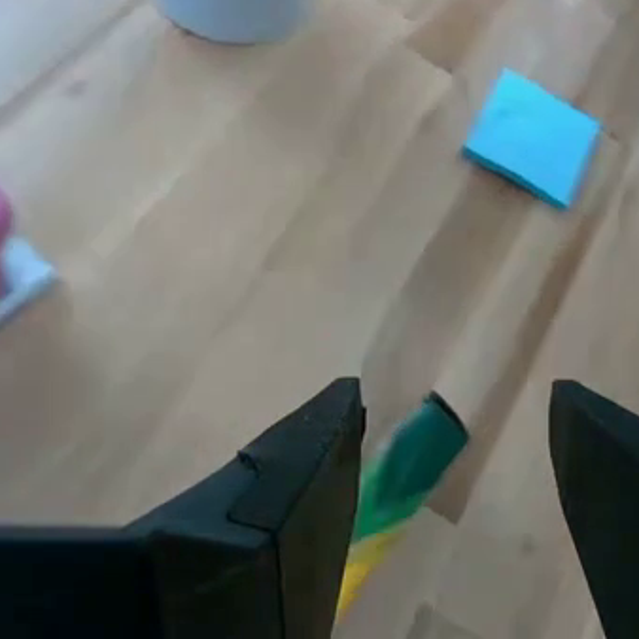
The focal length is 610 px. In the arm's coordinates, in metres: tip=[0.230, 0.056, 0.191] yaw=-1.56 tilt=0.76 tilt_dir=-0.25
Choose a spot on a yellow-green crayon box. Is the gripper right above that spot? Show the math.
Yellow-green crayon box: pixel (405, 488)
Spot straight below the gripper: (328, 500)
Offset right in the image ≈ 0.022 m
Offset up in the image ≈ 0.000 m
Image right, in the arm's axes = (cos(yaw), sin(yaw)) = (cos(-1.56), sin(-1.56)) = (0.011, -1.000)
Image up, in the arm's axes = (-sin(yaw), cos(yaw)) = (1.000, 0.011)
Move = offset right * image right + offset up * image up = 0.022 * (0.011, -1.000) + 0.000 * (1.000, 0.011) = (0.000, -0.022) m
Target = tip + move = (0.230, 0.056) + (0.000, -0.022) = (0.230, 0.034) m
Length of the move = sqrt(0.000^2 + (-0.022)^2) = 0.022 m
Lined up (within 0.02 m)? 0.022 >= 0.02, so no
